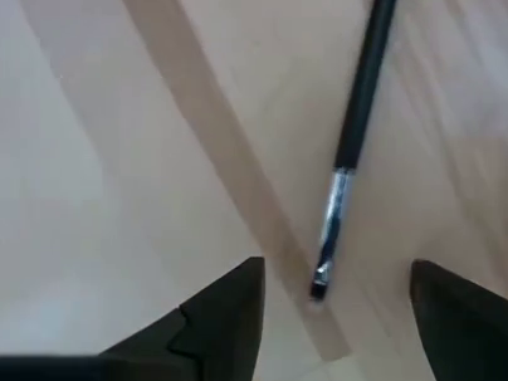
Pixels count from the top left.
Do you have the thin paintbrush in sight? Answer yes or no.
Yes.
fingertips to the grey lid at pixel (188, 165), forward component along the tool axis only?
Not in view.
